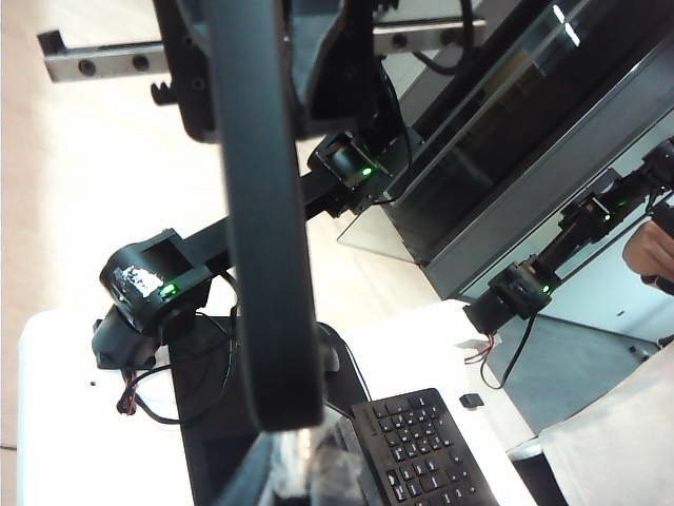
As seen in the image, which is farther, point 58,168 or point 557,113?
point 557,113

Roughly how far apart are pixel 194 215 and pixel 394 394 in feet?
4.891

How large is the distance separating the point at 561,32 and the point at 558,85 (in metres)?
0.305

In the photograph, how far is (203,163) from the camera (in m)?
2.292

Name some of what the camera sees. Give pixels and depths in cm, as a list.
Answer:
- black keyboard (420, 452): 61.2 cm

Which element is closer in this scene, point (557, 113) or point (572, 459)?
point (572, 459)

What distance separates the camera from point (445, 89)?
10.267 feet

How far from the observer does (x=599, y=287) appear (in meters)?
4.033

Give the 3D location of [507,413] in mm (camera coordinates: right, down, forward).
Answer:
(891, 882, 2657)

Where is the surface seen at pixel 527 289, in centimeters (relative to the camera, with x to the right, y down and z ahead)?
(28.4, 5.5, 75.2)

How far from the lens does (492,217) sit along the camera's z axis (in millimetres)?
3217

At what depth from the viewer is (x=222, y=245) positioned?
446 millimetres

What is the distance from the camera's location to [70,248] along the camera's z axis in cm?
144.0

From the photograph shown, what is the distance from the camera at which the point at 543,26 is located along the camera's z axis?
2.842 m

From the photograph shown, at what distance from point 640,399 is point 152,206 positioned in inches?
65.34

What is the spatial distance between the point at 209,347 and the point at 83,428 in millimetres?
158

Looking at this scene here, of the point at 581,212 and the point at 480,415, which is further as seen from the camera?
the point at 581,212

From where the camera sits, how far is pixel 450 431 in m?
0.657
